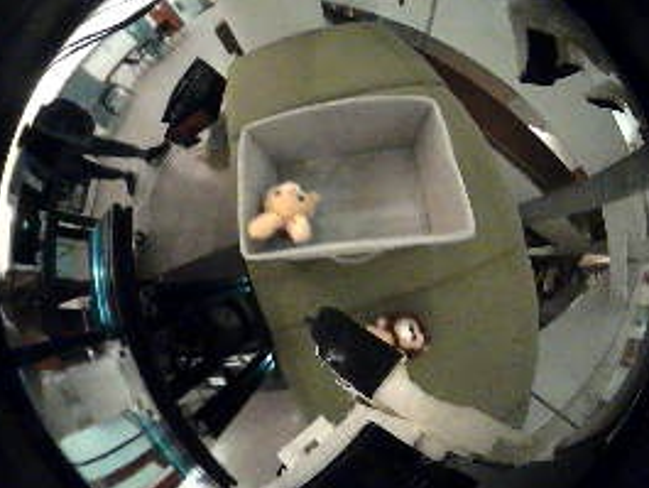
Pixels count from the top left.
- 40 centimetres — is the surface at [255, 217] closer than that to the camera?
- yes
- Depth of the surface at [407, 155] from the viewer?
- It's 38.8 centimetres away.
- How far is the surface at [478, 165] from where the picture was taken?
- I'd estimate 38.6 centimetres.
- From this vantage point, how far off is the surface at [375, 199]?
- Roughly 39.4 centimetres from the viewpoint.
